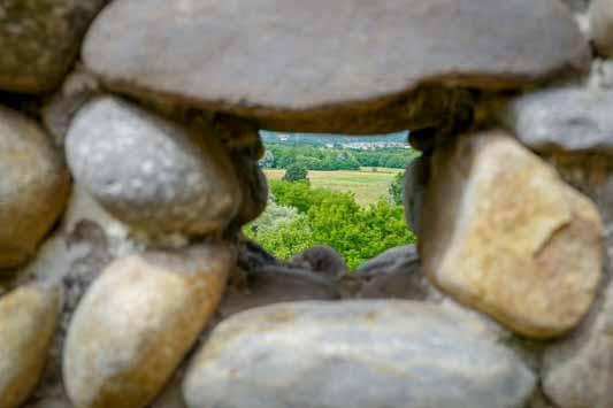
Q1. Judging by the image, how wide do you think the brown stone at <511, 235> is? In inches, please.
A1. approximately 6.2 in

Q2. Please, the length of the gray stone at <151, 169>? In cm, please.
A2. approximately 18.0 cm

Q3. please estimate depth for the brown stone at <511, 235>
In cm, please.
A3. approximately 82.9 cm

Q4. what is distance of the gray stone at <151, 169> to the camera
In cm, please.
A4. approximately 83.3 cm

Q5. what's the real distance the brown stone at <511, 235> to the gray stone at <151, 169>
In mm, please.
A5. approximately 349 mm

